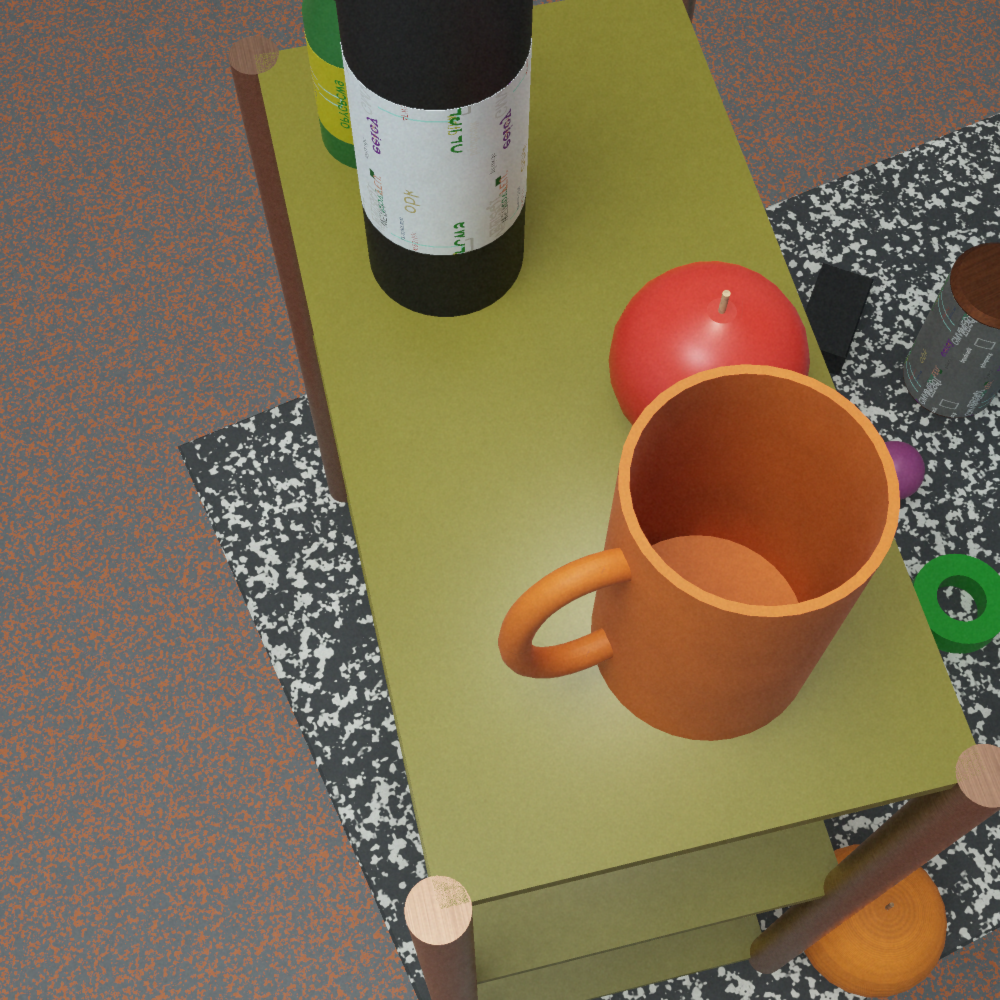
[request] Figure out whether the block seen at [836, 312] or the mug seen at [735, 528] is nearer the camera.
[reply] mug
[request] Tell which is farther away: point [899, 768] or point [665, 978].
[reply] point [665, 978]
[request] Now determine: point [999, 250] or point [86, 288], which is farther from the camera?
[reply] point [86, 288]
